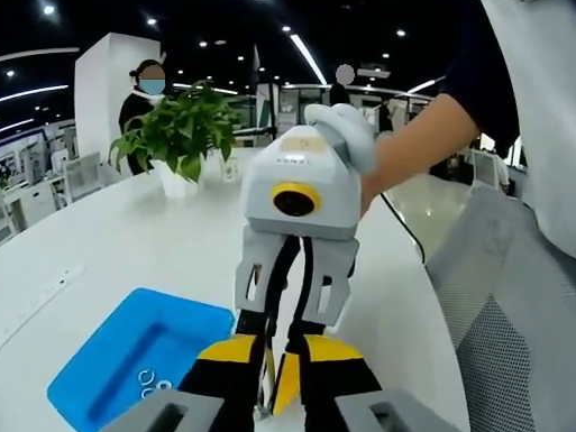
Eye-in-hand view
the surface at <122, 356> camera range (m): 0.167
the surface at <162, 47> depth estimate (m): 2.740
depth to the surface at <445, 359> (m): 0.176
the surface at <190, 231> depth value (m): 0.457
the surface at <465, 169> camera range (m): 4.265
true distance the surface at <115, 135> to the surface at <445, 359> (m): 3.407
